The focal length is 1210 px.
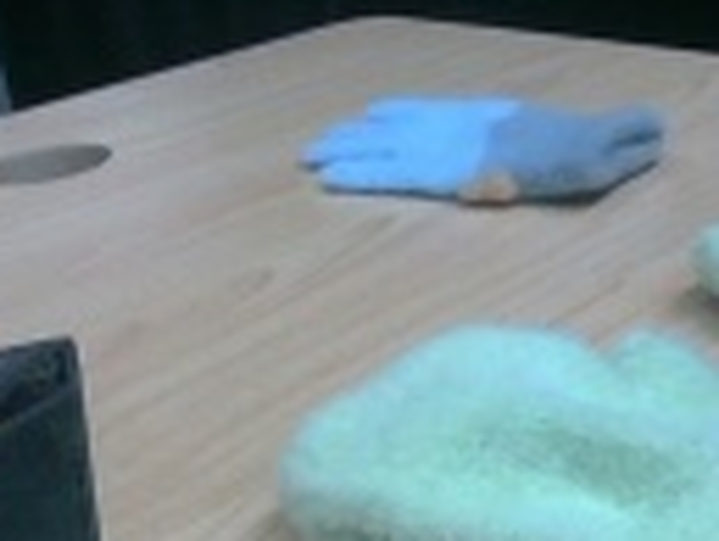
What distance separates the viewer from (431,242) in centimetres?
37.0

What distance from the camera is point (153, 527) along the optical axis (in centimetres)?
24.7

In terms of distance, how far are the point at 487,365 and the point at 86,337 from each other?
0.140 metres

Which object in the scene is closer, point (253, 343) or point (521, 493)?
point (521, 493)

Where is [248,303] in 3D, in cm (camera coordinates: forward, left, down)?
(34.3, 2.9, 1.0)

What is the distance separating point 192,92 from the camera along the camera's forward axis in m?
0.579

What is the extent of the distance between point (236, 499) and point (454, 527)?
65 millimetres

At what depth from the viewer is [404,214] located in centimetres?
39.4

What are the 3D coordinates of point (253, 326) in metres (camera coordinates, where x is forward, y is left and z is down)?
(0.329, 0.027, 0.015)

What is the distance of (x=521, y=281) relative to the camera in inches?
13.06

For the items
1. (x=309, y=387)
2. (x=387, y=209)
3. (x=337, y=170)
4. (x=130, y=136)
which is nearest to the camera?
(x=309, y=387)

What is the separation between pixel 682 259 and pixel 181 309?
5.53 inches

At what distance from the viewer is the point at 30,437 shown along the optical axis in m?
0.092

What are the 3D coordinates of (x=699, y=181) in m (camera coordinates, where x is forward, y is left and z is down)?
(0.389, -0.112, -0.030)

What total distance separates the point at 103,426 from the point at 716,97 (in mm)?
297

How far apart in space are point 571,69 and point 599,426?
0.348 m

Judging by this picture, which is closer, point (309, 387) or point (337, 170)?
point (309, 387)

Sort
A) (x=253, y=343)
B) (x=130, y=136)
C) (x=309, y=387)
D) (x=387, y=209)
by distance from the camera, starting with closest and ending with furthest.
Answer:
(x=309, y=387) → (x=253, y=343) → (x=387, y=209) → (x=130, y=136)

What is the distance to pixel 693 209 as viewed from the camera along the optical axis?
0.365 meters

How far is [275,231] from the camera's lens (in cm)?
39.4

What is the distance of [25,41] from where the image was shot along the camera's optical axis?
2.015 metres

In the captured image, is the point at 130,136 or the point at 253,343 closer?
the point at 253,343
